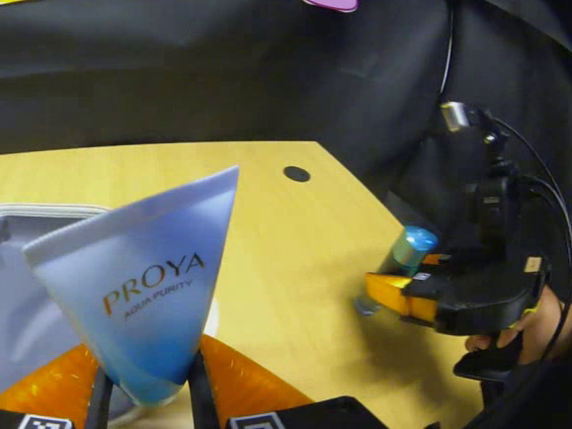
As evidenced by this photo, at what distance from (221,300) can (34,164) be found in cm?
43.9

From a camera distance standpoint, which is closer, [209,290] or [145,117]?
[209,290]

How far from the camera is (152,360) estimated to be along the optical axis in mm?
90

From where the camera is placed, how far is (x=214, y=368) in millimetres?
108

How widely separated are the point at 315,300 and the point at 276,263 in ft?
0.261

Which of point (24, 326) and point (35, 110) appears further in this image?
point (35, 110)

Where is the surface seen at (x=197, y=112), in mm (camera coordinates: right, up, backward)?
(-163, 230, -576)

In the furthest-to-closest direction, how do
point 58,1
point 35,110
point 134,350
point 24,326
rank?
point 35,110, point 58,1, point 24,326, point 134,350

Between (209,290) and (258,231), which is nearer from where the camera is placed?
(209,290)

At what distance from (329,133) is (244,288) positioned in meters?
0.530

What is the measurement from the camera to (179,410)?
23.2cm

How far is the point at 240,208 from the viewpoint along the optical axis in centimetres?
49.6

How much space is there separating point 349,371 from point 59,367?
0.328m

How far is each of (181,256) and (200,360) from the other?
0.066 m

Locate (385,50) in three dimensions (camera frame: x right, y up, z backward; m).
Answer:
(0.297, 0.435, -0.676)

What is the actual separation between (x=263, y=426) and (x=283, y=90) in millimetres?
661

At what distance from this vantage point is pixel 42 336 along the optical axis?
210 mm

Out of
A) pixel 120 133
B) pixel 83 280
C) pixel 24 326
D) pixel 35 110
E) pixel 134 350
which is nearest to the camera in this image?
pixel 83 280

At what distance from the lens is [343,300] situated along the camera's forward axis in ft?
1.362

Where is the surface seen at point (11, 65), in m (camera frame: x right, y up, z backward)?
(-0.432, 0.303, -0.328)

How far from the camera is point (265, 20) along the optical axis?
1.665ft

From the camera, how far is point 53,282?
2.13 inches

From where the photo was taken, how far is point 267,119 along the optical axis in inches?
25.82
